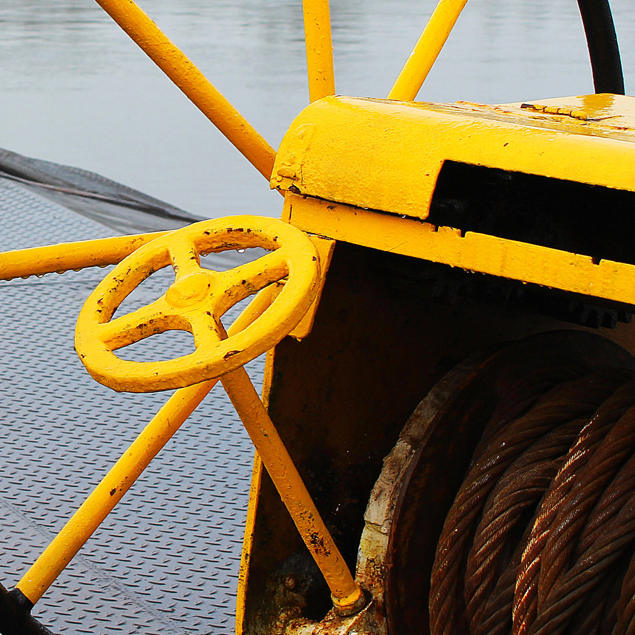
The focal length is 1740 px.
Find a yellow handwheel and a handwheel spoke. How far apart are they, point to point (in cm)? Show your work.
Yellow handwheel: pixel (197, 302), depth ≈ 164.0 cm
Handwheel spoke: pixel (139, 324), depth ≈ 163.9 cm
Difference across the image ≈ 5.9 cm
Depth difference = 164.0 - 163.9 = 0.1 cm
Total distance = √(difference across the image² + depth difference²) = √(5.9² + 0.1²) = 5.9 cm
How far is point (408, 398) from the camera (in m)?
2.065
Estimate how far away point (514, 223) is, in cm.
179.5
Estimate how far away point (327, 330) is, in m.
1.948
